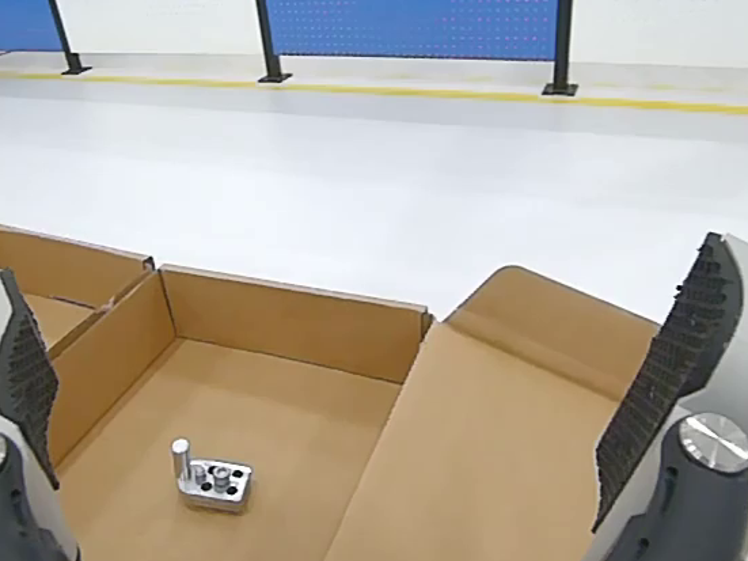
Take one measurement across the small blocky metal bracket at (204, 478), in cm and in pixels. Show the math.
Physical size ~ 4.8 cm
Endpoints: (173, 466), (248, 496)
Apparent size = sqrt((248 - 173)**2 + (496 - 466)**2) = 81 px
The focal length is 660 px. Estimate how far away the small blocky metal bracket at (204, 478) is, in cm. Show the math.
Depth = focal length * physical size / apparent size = 660 * 4.8 / 81 = 39.1 cm
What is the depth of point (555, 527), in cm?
30.3
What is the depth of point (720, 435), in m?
0.075
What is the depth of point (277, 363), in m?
0.480
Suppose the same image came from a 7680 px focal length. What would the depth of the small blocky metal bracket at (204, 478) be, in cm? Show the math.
Depth = focal length * physical size / apparent size = 7680 * 4.8 / 81 = 455.1 cm
